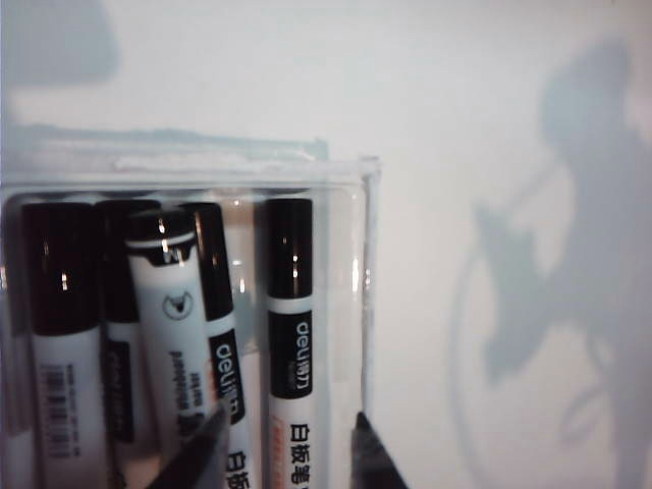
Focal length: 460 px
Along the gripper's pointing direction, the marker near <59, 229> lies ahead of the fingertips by 3 centimetres.
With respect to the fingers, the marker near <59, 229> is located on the left.
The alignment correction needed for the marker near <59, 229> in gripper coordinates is 5 centimetres to the left and 3 centimetres up.
